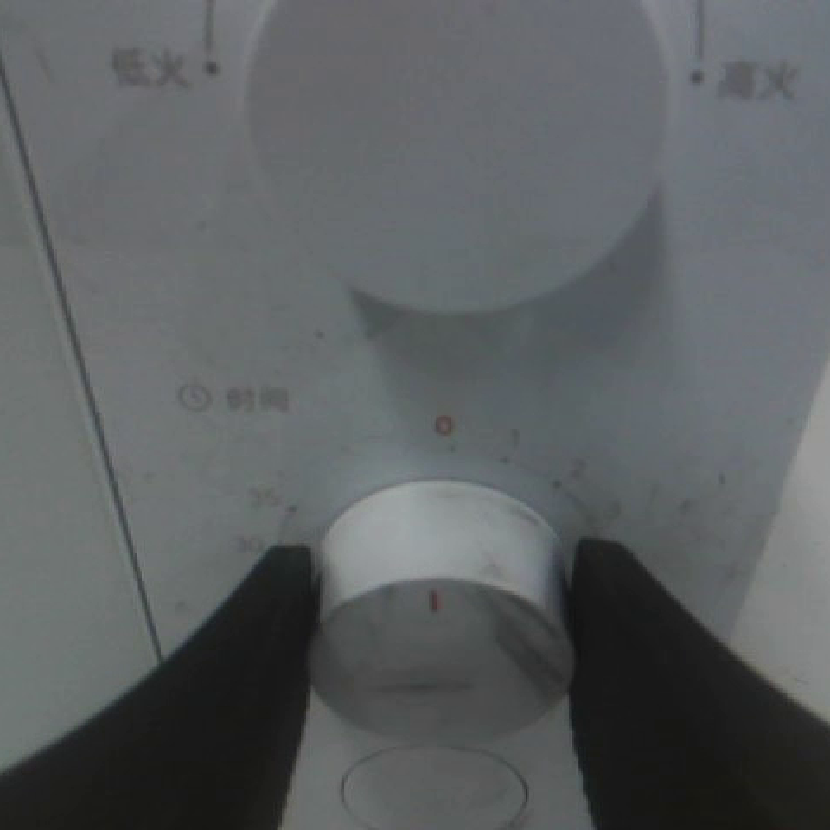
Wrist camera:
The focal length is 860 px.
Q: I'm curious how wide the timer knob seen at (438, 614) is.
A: About 3.1 cm.
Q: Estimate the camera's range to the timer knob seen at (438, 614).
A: Looks like 10.9 cm.
